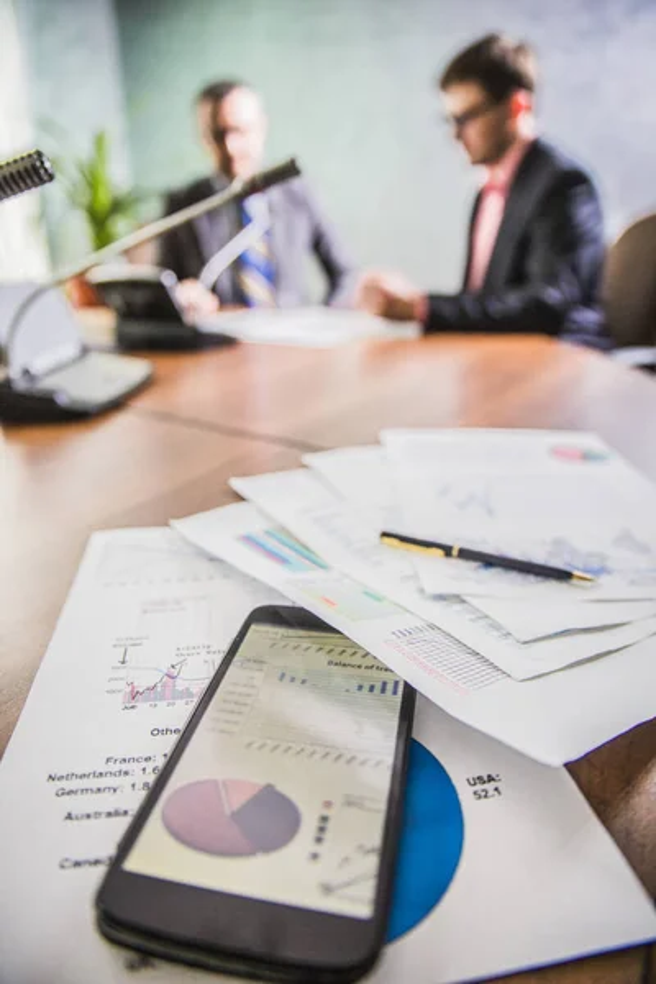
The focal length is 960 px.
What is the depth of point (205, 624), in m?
0.506
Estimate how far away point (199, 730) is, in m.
0.409
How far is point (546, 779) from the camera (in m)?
0.405
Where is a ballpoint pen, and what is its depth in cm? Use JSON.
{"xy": [482, 558], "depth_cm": 55.4}
